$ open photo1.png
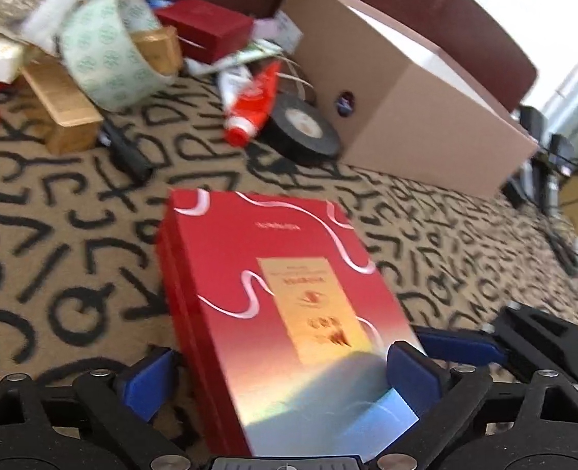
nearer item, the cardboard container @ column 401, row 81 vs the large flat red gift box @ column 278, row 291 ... The large flat red gift box.
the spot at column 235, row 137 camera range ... 0.290 m.
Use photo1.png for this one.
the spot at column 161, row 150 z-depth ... 0.253 m.
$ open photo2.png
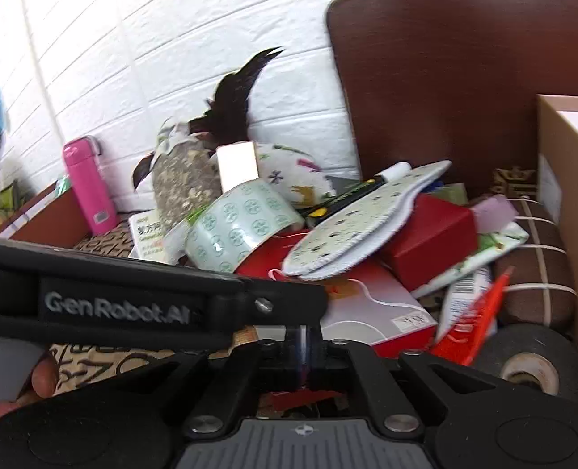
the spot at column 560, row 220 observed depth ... 0.206 m.
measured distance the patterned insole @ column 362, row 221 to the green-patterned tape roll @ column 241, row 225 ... 0.085 m.
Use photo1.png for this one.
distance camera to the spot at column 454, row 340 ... 0.181 m.
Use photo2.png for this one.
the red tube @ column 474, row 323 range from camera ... 0.177 m.
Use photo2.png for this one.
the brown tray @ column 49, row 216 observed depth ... 0.535 m.
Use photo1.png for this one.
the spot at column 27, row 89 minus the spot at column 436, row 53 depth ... -0.388 m.
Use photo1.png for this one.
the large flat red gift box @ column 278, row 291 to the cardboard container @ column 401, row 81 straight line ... 0.230 m.
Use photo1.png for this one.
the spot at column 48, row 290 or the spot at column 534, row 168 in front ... The spot at column 48, row 290.
